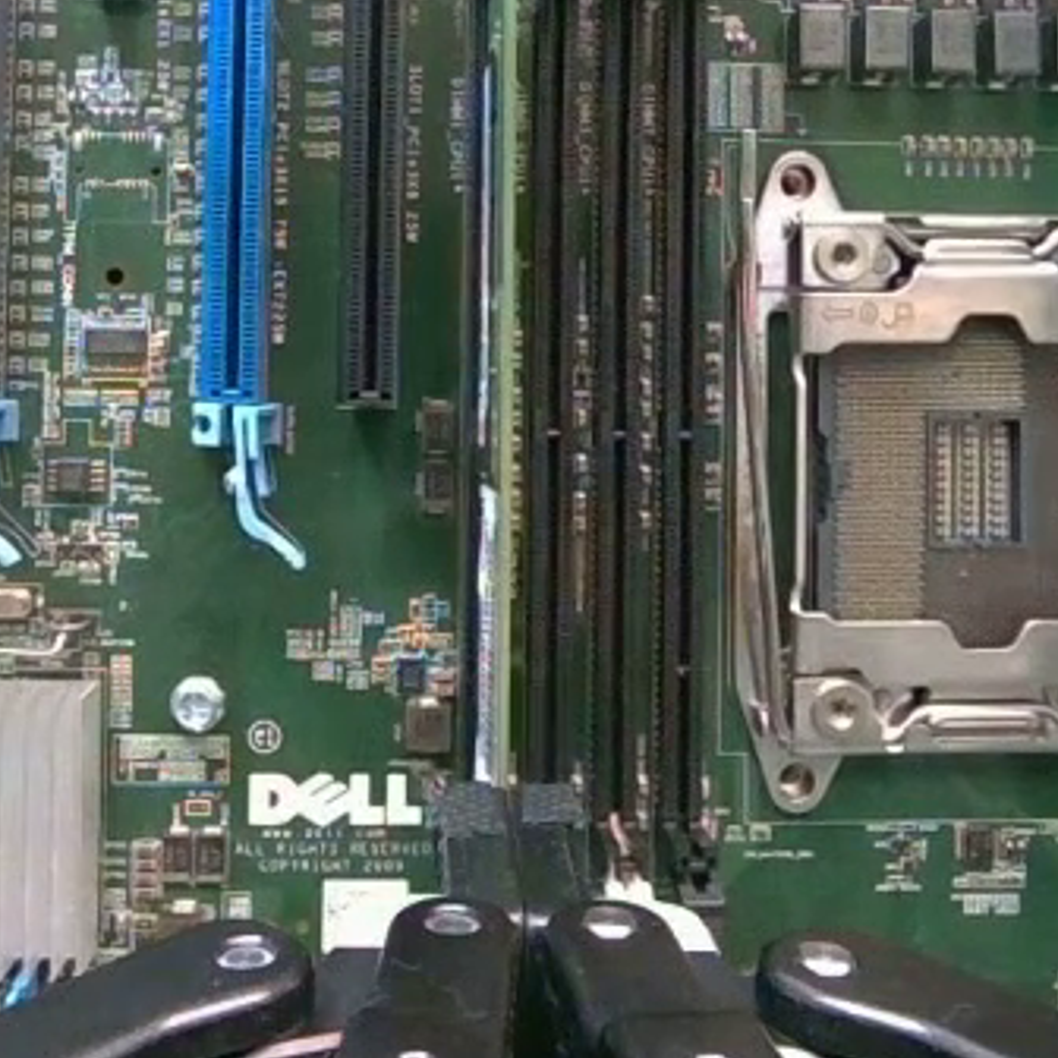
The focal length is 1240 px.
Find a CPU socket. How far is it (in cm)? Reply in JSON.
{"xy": [974, 464], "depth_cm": 19.5}
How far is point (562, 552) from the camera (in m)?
0.191
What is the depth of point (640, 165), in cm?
19.5
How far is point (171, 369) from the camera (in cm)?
19.4
